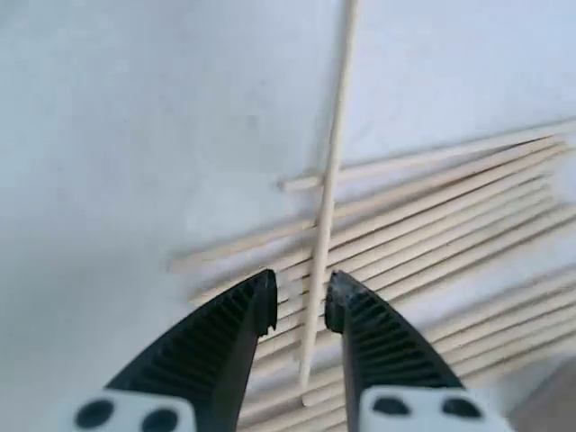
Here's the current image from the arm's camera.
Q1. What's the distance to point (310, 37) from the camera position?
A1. about 8.0 inches

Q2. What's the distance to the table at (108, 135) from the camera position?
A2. about 7.4 inches

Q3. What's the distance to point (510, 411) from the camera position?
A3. about 7.8 inches

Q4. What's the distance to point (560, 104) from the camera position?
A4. about 8.5 inches

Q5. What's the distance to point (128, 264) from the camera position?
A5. about 7.3 inches

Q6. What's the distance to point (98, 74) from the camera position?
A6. about 7.5 inches

